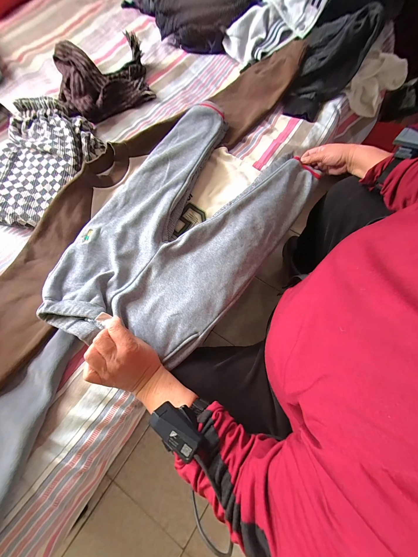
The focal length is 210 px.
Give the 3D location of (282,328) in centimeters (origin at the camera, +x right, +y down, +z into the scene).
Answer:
(10.1, 6.9, 29.0)

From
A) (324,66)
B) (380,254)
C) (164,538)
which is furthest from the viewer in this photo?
(164,538)

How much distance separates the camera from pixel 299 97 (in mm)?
622

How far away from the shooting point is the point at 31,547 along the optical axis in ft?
1.12

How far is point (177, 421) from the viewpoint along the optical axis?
27.2 cm

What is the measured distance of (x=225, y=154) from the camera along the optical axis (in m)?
0.55

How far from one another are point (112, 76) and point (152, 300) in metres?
0.68

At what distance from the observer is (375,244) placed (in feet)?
0.84

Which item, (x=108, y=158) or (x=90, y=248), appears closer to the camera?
(x=90, y=248)

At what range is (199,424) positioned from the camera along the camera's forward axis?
0.940 ft

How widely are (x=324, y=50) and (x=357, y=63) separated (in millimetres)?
100

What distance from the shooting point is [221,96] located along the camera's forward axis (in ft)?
2.07

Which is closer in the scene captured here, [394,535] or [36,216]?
[394,535]

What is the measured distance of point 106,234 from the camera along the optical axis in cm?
44.9

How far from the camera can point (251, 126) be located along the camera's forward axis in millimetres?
599

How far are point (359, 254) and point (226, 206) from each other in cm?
29.6

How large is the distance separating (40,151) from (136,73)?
0.38 metres

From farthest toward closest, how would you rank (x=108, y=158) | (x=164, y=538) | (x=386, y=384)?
(x=164, y=538) > (x=108, y=158) > (x=386, y=384)

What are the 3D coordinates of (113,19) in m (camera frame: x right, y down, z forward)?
(-0.329, -0.897, 0.728)

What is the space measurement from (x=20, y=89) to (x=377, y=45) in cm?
121.3

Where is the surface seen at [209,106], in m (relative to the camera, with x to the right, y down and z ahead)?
(0.000, -0.448, 0.548)

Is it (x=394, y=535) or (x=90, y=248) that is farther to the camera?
(x=90, y=248)

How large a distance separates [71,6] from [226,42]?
2.089 feet
